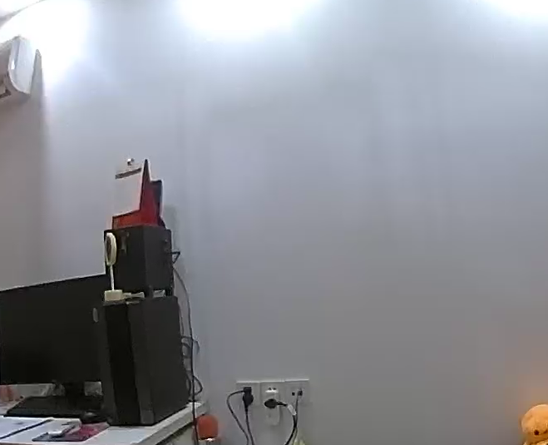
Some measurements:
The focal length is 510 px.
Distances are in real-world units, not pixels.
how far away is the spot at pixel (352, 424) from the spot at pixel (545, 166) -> That's roughly 1.0 metres.
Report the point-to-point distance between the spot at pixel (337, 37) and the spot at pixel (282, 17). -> My estimate is 0.2 metres.
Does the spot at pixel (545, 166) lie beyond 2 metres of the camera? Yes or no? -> no
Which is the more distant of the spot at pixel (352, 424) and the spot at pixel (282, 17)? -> The spot at pixel (282, 17).
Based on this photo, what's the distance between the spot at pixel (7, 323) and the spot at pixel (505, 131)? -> Close to 1.8 metres.
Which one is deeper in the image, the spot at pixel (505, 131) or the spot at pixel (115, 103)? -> The more distant is the spot at pixel (115, 103).
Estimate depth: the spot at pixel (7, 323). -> Depth: 1.7 metres.
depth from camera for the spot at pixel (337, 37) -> That's 1.7 metres.
